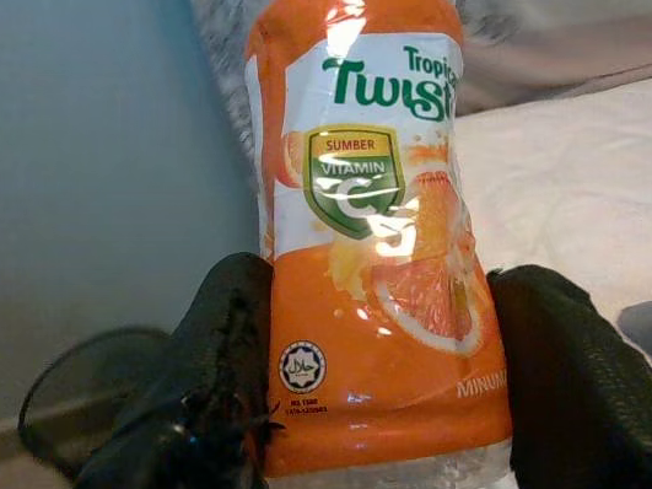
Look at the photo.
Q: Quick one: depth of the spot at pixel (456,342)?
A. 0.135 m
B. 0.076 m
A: B
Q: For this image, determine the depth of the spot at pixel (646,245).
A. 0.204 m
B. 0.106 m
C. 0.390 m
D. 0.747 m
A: C
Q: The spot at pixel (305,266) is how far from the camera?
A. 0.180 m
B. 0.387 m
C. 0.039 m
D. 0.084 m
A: D
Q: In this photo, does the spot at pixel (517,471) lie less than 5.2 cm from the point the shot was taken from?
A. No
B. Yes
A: A
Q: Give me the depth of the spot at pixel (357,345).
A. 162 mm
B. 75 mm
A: B
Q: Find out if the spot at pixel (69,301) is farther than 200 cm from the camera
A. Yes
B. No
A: B
